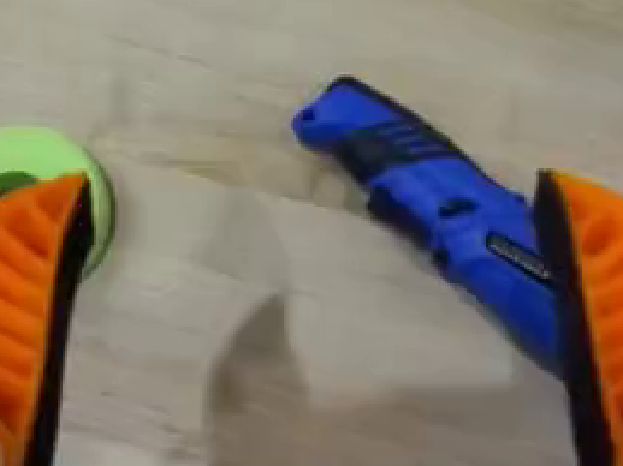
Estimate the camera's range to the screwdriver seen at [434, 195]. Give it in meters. 0.417 meters
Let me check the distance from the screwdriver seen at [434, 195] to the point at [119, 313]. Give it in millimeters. 165 millimeters
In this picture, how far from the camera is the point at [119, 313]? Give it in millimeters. 440 millimeters
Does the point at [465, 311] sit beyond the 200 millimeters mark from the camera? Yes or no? Yes
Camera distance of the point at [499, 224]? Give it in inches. 16.2 inches
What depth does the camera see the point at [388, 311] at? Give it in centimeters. 44.3 centimeters
